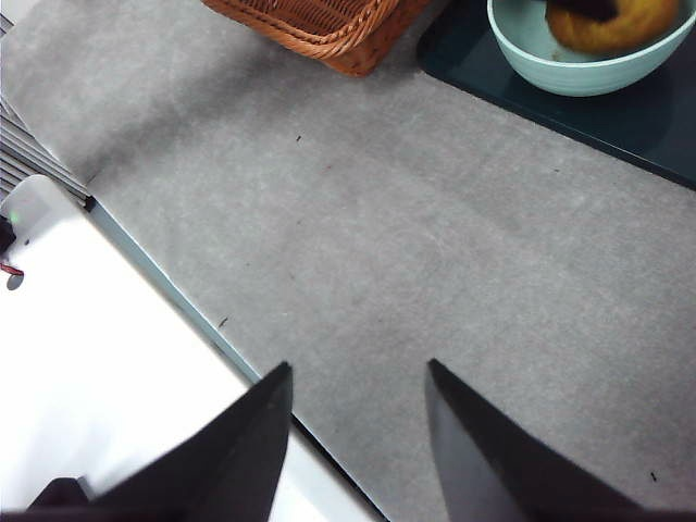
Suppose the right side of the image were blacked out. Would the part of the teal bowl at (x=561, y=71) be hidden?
yes

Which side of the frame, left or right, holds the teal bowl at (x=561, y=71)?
right

